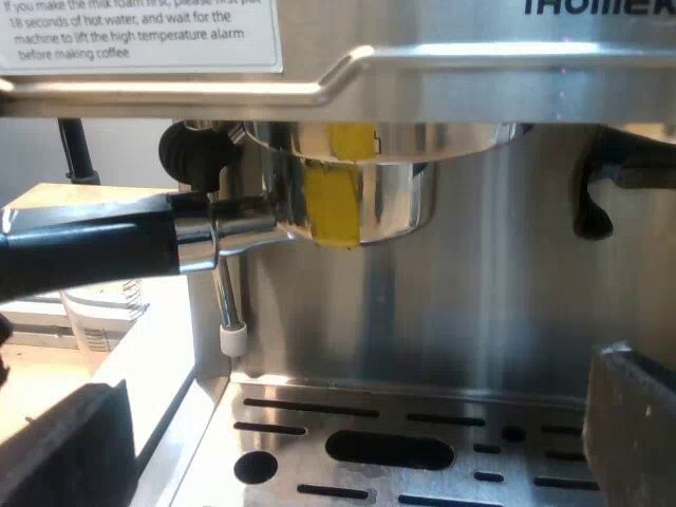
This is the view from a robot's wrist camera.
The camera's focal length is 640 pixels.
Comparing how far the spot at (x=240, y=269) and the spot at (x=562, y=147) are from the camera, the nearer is the spot at (x=562, y=147).
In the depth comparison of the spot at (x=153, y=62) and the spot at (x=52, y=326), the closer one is the spot at (x=153, y=62).
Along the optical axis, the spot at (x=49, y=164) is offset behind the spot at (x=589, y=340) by 71.8 cm.
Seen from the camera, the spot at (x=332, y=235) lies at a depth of 21.7 cm.
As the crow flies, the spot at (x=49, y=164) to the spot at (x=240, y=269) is 83.9 cm.
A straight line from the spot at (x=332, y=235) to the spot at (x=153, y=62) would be 8.6 cm long.
